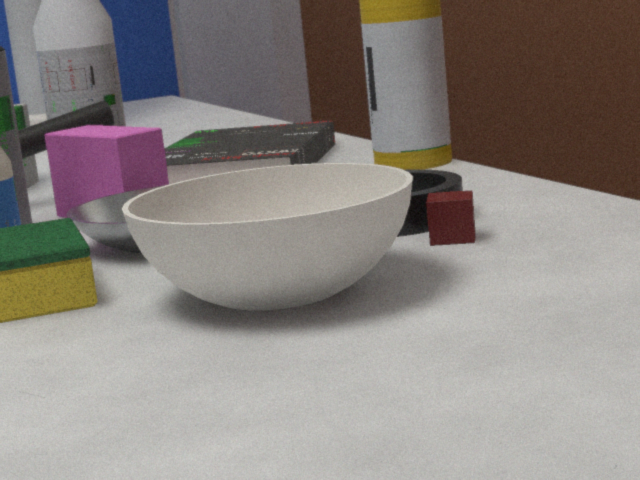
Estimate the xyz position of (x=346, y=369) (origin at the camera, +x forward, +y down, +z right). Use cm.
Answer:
(48.9, 5.4, 1.1)

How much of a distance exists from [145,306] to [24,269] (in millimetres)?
65

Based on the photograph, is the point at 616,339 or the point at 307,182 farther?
the point at 307,182

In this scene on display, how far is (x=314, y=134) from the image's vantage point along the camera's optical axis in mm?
1019

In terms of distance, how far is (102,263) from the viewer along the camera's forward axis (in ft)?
2.369

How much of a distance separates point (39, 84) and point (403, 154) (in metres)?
0.539

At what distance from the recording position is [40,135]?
36.20 inches

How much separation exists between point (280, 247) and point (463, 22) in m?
0.875

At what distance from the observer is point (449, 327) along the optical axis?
1.740 feet

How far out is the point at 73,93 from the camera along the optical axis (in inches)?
38.26

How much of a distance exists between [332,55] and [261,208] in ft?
3.562

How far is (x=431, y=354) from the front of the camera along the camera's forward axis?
49.7 cm

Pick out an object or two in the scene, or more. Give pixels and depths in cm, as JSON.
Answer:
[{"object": "book", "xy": [248, 148], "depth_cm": 97.6}, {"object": "bowl", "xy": [273, 246], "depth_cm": 53.9}]

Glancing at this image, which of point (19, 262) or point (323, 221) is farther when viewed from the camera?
point (19, 262)

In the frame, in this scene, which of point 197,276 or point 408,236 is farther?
point 408,236

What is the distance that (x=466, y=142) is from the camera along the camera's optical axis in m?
1.401

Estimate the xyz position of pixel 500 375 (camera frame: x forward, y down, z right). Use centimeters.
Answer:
(46.4, 5.3, 7.1)

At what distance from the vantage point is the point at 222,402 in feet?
1.529
